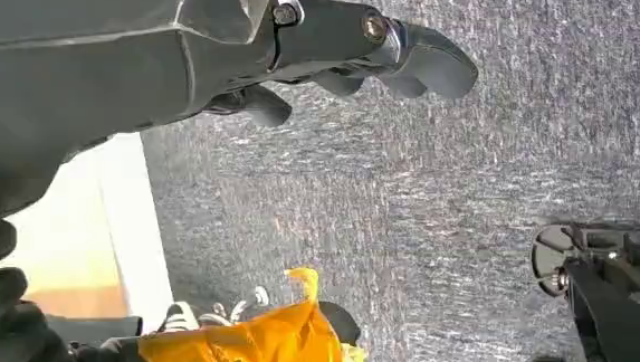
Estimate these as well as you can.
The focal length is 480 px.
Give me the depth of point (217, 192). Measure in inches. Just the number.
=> 32.9
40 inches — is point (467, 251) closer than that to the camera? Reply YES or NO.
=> YES
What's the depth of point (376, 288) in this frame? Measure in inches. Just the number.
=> 23.8
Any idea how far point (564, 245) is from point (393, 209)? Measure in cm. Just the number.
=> 20.0
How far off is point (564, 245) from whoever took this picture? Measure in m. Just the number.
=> 0.417
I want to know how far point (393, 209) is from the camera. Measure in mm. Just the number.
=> 562
